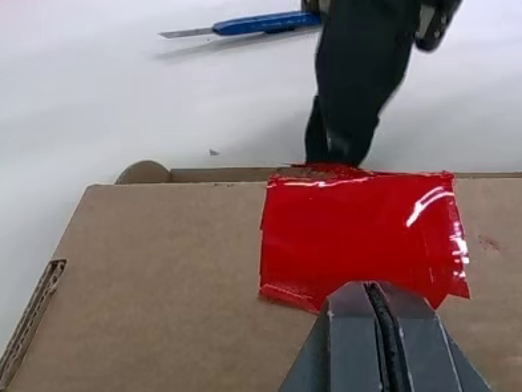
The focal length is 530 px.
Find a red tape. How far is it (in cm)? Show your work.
Location: (360, 235)
Edge pixels: (261, 239), (465, 239)
Size in the image = 465 - 261 = 204 px
Actual size ~ 4.9 cm
Distance = focal length * actual size / size in the image = 530 * 4.9 / 204 = 12.7 cm
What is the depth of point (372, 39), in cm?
17.4
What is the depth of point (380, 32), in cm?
17.3
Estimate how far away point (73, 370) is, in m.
0.11
